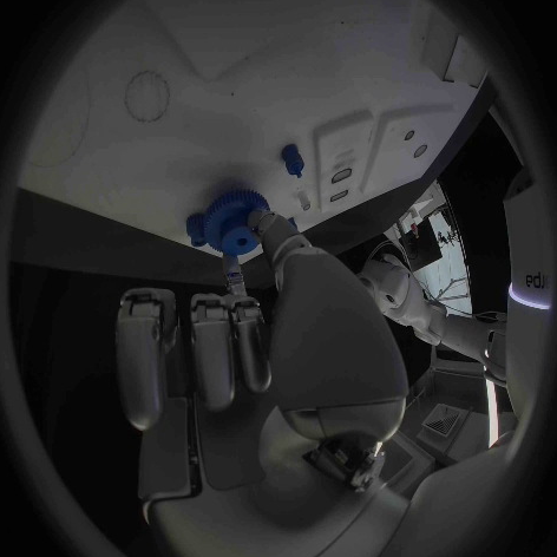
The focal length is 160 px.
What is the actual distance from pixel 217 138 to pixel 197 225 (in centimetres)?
6.8

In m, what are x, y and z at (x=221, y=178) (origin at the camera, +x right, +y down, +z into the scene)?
(-0.044, -0.062, 0.110)

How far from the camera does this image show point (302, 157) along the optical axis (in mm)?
121

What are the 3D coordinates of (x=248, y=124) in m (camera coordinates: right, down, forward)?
(-0.018, -0.077, 0.080)

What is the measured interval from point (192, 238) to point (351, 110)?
158 mm

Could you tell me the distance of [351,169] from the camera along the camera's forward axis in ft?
0.471

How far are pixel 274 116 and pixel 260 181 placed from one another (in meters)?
0.053

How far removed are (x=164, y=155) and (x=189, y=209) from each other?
54 mm

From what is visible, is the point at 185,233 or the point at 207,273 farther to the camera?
the point at 207,273

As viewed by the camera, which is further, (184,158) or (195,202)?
(195,202)

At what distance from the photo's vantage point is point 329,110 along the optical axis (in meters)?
0.086

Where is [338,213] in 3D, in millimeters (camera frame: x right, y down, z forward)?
(102, -89, 252)

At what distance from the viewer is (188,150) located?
78mm

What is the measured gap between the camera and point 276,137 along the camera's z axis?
97mm

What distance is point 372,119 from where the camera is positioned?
93 mm

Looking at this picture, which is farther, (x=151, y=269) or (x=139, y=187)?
(x=151, y=269)

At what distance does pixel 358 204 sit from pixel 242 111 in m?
0.243

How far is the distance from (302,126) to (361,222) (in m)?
0.312

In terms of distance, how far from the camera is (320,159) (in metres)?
0.121

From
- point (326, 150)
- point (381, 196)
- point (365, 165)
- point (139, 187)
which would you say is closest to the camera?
point (139, 187)

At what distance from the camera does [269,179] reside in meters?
0.133

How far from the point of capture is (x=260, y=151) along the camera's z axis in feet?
0.337

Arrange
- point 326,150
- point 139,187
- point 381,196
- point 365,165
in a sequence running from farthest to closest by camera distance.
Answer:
point 381,196
point 365,165
point 326,150
point 139,187
